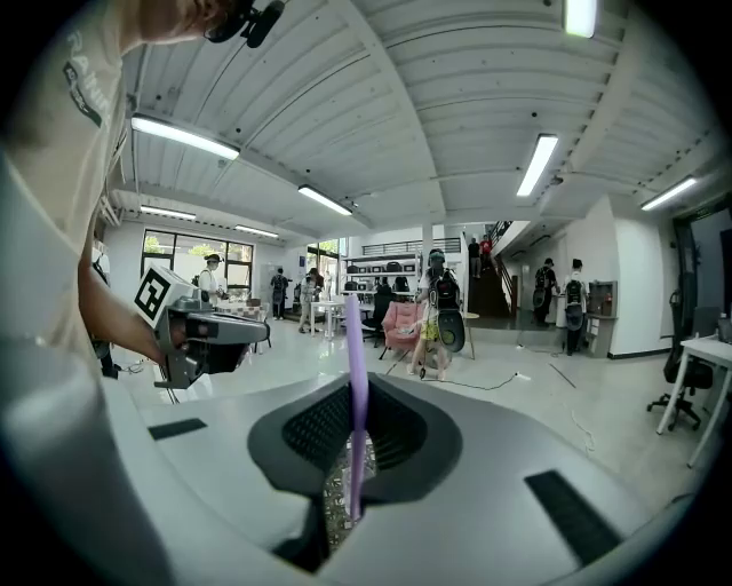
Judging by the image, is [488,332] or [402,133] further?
[488,332]

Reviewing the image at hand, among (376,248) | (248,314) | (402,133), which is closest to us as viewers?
(402,133)

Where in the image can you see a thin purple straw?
(356, 390)

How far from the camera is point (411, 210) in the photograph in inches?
139.01

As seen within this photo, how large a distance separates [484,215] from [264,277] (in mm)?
6260

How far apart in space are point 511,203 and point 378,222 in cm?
311.1

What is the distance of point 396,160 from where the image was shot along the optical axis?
79.89 inches

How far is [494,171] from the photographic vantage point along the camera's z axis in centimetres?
169.6

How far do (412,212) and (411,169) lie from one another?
150.2cm

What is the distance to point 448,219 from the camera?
138.21 inches

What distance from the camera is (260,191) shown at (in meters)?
2.667

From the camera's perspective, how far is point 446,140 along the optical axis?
5.040 feet

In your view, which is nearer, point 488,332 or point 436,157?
point 436,157

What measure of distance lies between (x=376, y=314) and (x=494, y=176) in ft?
10.599

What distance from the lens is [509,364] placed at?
2058mm

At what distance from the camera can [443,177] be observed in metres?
2.014

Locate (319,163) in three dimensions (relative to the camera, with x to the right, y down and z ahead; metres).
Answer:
(-0.650, -1.836, 2.096)

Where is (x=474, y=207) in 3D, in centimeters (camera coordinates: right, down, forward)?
(230.9, -178.0, 310.6)
